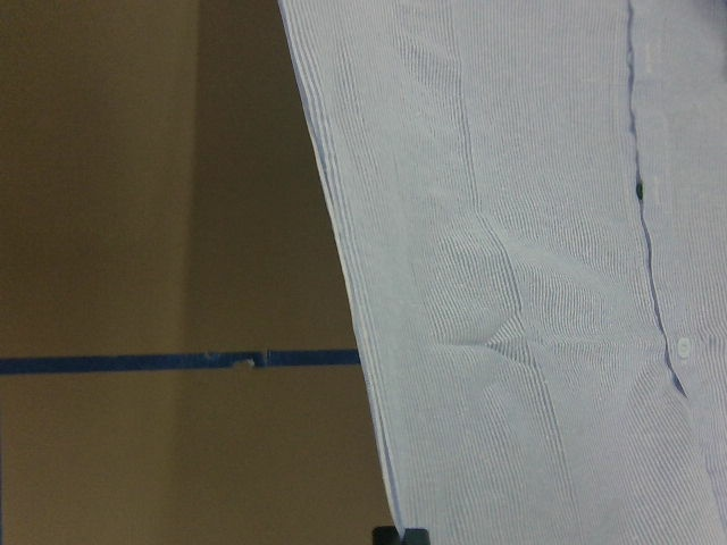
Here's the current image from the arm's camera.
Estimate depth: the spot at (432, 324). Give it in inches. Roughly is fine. around 9 inches
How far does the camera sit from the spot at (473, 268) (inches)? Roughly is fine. around 10 inches
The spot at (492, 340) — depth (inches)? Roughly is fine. around 10 inches
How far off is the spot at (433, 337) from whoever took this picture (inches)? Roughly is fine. around 9 inches
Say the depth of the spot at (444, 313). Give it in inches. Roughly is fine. around 9 inches
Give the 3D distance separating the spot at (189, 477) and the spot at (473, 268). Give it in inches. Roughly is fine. around 8 inches
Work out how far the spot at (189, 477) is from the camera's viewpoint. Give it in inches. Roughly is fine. around 12 inches
